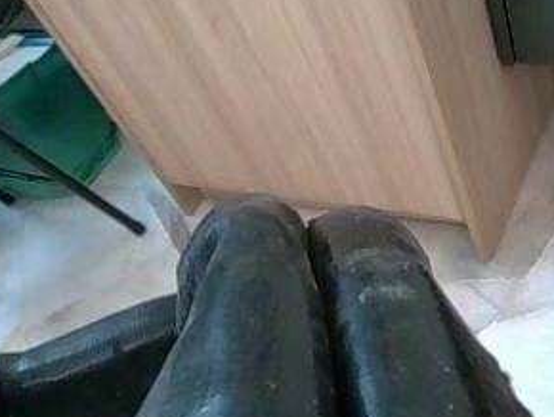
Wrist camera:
Looking at this photo, what's the depth of the point at (490, 314)? I need it in cm. 103.2 centimeters
Give me the range from the camera to the point at (199, 111). I need it in cm. 113.8 centimeters
Compare the depth of the point at (379, 356) and the point at (482, 241); which is closer to the camera? the point at (379, 356)
depth from camera for the point at (522, 285)
I need it in cm. 104.1 centimeters
Of the point at (268, 44) and the point at (190, 109), which is a longer way from the camera? the point at (190, 109)
need distance the point at (522, 285) to the point at (482, 241)
I need it in cm. 8.0 centimeters
